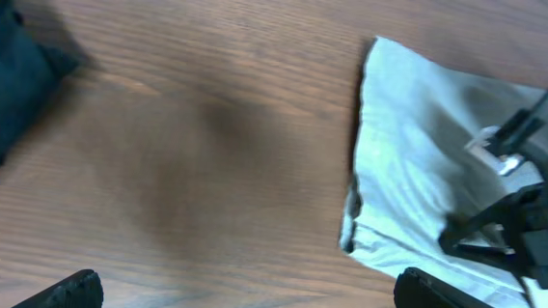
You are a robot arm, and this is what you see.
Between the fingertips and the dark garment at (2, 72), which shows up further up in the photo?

the dark garment at (2, 72)

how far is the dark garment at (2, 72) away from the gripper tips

22.0cm

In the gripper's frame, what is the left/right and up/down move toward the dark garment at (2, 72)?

left 16.3cm and up 4.2cm

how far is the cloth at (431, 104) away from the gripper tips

37.3cm

